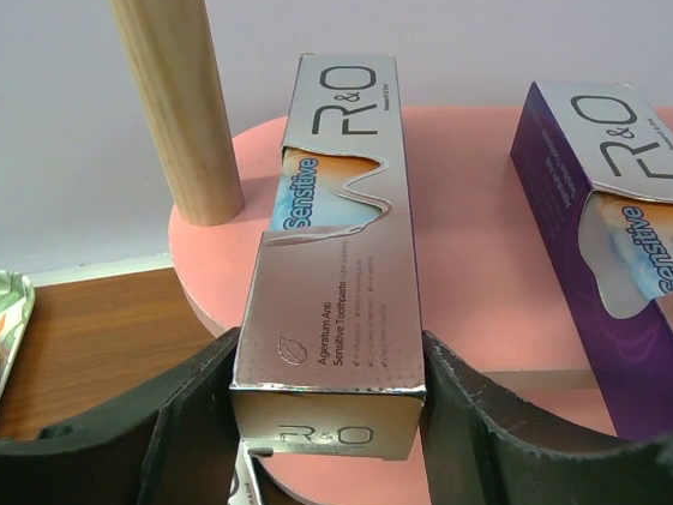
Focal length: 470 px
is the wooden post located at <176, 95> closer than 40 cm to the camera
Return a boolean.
true
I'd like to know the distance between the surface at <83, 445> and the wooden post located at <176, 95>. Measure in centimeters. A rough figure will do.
13 cm
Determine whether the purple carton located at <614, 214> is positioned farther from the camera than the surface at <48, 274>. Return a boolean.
false
